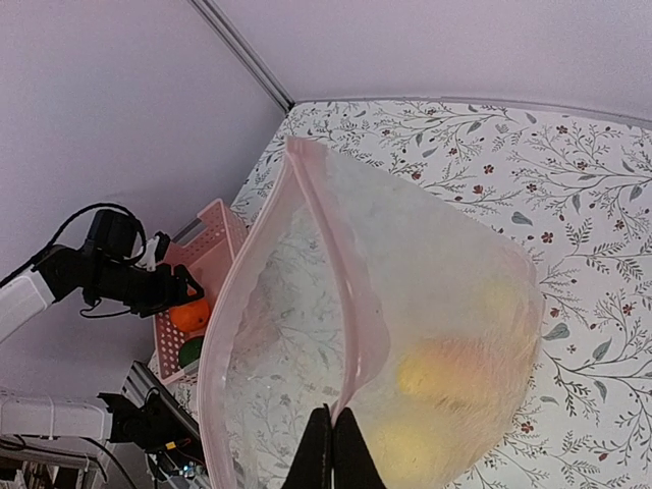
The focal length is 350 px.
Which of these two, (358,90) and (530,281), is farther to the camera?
(358,90)

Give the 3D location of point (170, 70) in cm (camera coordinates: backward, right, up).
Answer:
(-60.4, -32.2, 35.4)

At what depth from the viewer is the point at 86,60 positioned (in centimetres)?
46.4

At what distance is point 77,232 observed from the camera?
53.3 centimetres

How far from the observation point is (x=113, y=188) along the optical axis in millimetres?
577

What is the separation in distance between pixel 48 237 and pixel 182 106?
1.248ft

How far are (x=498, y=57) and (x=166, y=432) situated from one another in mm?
831

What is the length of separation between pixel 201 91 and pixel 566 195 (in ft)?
2.35

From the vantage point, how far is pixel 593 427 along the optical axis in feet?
0.87

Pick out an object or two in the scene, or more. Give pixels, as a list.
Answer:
- zip-top bag (438, 256)

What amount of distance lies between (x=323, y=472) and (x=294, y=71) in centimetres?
80.0

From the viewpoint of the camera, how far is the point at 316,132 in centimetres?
71.2

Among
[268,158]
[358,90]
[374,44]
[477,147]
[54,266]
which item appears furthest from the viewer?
[268,158]

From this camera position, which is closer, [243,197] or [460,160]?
[460,160]

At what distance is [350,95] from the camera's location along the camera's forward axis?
0.71 meters

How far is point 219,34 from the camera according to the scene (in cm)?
65.8

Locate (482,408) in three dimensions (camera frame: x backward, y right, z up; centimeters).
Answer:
(-28.4, 14.8, -15.8)

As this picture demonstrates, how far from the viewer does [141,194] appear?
62.7 cm
